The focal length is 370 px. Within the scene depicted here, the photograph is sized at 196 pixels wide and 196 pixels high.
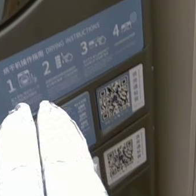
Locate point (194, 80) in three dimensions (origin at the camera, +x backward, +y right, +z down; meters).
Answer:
(-0.782, 0.174, -0.031)

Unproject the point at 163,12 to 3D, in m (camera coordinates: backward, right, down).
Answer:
(-0.717, 0.107, -0.146)

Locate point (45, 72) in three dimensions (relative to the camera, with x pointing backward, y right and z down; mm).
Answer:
(-526, -74, -36)

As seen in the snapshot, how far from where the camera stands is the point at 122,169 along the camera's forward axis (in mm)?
751

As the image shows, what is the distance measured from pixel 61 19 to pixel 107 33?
3.72 inches

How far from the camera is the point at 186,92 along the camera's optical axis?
0.80m

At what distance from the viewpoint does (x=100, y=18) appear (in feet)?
1.87

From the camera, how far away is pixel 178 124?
852 millimetres

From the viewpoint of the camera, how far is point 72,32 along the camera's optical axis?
538mm

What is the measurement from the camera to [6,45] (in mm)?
469

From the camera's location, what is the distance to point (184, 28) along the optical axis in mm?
719

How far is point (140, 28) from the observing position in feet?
2.12

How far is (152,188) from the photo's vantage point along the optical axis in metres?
0.86

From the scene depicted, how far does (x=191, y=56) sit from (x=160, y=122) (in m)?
0.17
